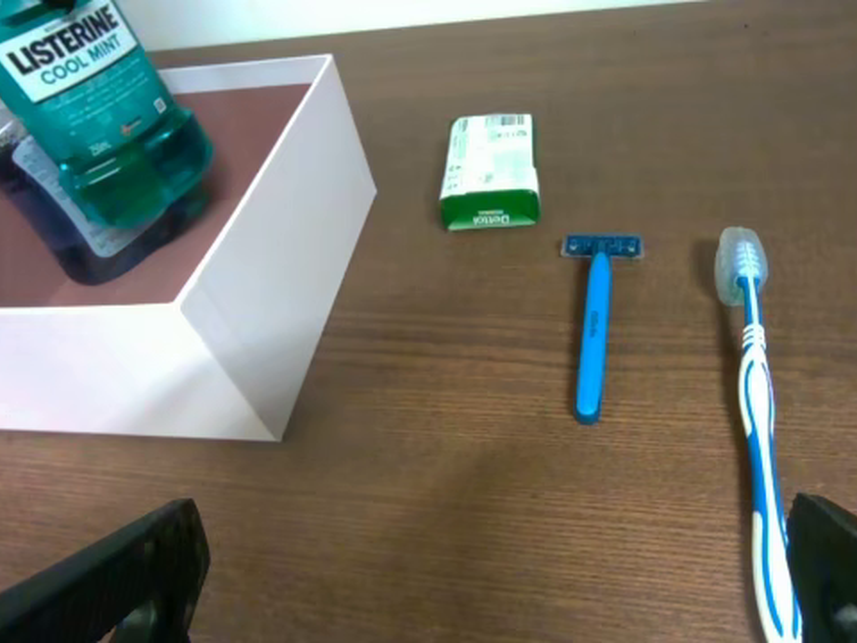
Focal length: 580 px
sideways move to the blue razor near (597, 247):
2.4 inches right.
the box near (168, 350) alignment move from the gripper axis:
4.6 inches left / 1.1 inches down.
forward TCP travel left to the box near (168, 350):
4.6 inches.
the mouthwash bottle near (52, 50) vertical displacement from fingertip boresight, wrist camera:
2.9 inches up.
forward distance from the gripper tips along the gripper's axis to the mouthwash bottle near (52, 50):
8.1 inches.
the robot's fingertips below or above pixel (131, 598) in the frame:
Above.
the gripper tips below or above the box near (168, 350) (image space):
Below.
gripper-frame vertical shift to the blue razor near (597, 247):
0.9 inches down.
